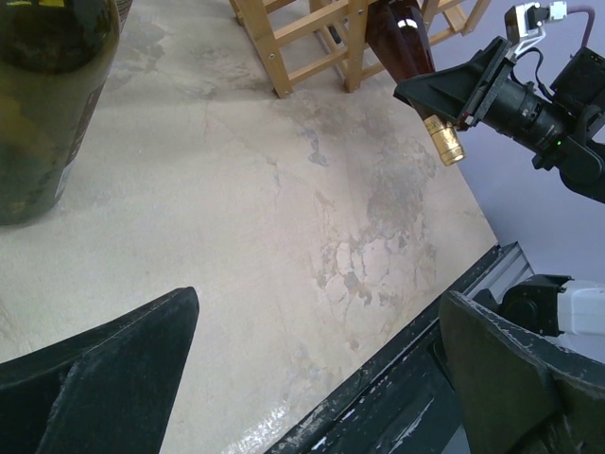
How far should the hand move laterally to line up with the wine rack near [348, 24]? Tell me briefly.
2 cm to the right, roughly.

Q: lateral offset of the wine bottle near [25, 51] from the end effector's fingertips. Tell me briefly.
I'd say 12 cm to the left.

Ignoring left-right and up-down, how far ahead of the fingers along the approach axis is the wine bottle near [25, 51]? Tell me briefly.
That'd be 9 cm.

How far away along the pointing direction is the wine rack from the gripper fingertips? Tell me briefly.
43 cm in the pointing direction.

